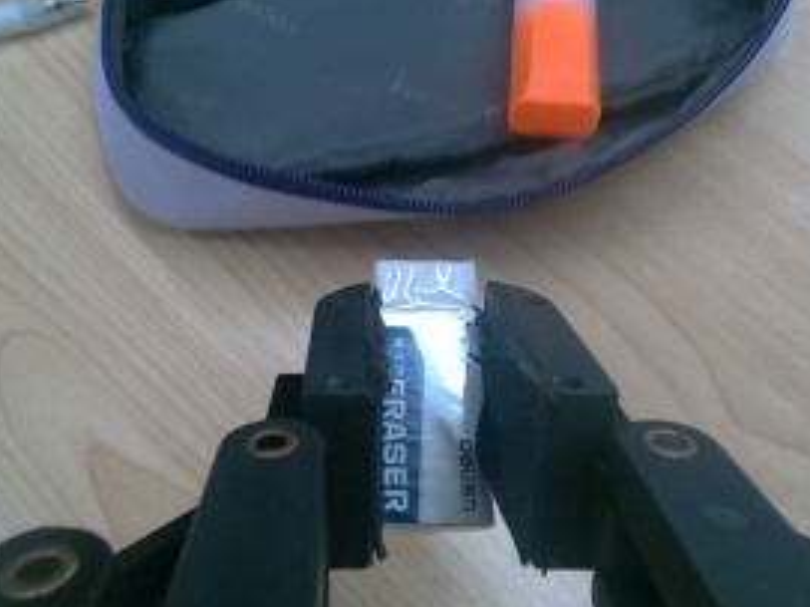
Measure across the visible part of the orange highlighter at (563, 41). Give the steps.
Real size ≈ 2.3 cm
Edges: (512, 41), (596, 41)
Size in pixels = 596 − 512 = 84 px
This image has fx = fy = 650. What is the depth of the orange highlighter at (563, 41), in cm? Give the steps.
Distance = focal length × real size ÷ size in pixels = 650 × 2.3 ÷ 84 = 17.8 cm
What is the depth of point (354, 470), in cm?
7.7
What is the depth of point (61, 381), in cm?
16.6
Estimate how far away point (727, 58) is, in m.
0.194
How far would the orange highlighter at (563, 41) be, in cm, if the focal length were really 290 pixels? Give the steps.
Distance = focal length × real size ÷ size in pixels = 290 × 2.3 ÷ 84 = 7.9 cm
